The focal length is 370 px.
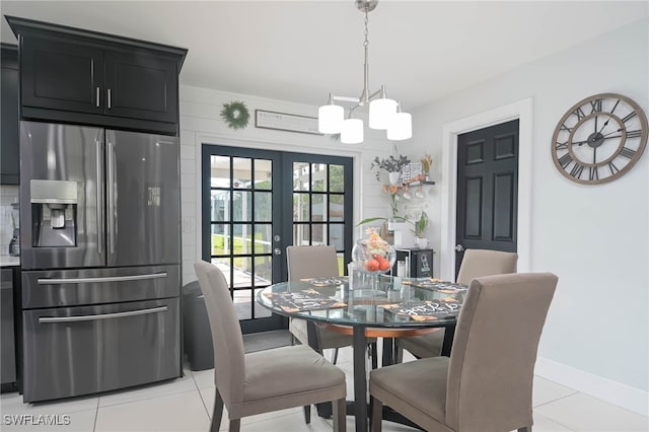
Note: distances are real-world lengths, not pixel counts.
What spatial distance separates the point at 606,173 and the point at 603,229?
389mm

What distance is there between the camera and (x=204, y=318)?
3.08m

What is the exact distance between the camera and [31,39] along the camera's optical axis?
243 cm

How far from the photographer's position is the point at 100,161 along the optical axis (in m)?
2.57

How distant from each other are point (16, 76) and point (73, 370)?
220 centimetres

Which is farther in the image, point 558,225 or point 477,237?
point 477,237

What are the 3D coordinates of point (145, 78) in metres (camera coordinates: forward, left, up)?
(2.74, 1.31, 1.01)

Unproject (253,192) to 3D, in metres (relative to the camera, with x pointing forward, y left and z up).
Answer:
(3.99, 0.76, 0.25)

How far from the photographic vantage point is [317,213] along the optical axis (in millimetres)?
4367

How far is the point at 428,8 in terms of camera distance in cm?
229

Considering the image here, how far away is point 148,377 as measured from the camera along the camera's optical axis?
271 cm

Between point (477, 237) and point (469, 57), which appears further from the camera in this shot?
point (477, 237)

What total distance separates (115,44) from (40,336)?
203 centimetres

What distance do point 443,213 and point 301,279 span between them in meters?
1.81

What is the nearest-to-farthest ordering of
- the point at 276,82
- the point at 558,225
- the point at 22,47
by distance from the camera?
the point at 22,47, the point at 558,225, the point at 276,82

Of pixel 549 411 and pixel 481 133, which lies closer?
pixel 549 411

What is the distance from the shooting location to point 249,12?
2352 mm

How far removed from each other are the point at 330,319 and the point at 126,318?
69.1 inches

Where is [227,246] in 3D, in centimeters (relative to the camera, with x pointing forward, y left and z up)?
(388, 101, -32)

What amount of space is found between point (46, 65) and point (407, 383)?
2926 millimetres

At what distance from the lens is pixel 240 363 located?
1.63 metres

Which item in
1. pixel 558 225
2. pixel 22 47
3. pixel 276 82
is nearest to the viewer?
pixel 22 47

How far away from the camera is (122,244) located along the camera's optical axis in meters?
2.63
